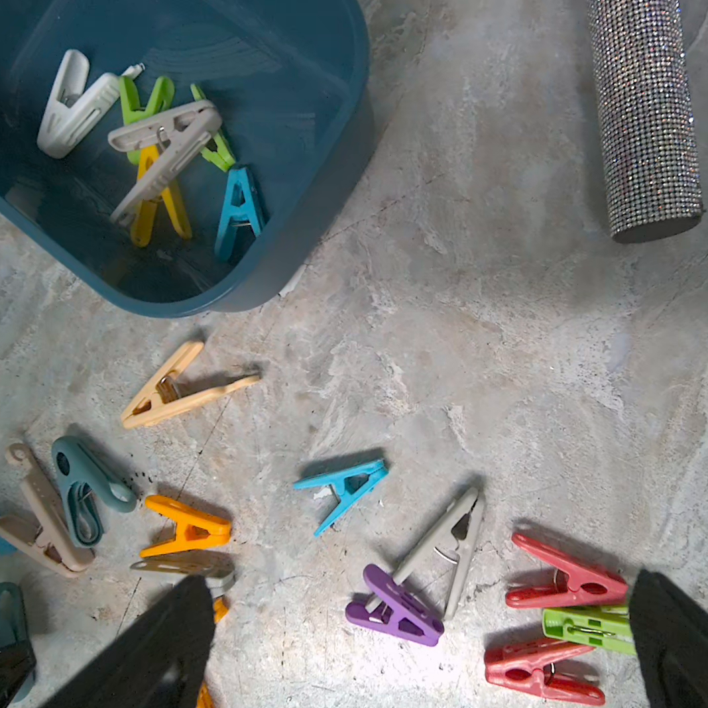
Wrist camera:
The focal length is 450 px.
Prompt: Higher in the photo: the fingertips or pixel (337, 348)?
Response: Pixel (337, 348).

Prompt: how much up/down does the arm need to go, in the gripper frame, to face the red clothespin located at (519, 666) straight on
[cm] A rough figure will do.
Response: Down: 13cm.

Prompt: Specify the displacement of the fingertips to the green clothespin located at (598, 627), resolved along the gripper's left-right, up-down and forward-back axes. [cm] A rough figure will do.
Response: Right: 9cm, down: 11cm, forward: 7cm.

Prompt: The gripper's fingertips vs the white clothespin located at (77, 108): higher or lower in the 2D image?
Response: Lower.

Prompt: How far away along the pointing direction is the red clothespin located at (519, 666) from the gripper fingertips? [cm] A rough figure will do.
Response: 6cm.

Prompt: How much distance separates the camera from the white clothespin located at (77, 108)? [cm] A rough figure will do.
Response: 25cm.

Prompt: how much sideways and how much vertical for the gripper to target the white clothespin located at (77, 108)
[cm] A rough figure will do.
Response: Left: 19cm, up: 9cm.

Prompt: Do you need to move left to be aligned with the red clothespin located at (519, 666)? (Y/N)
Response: N.

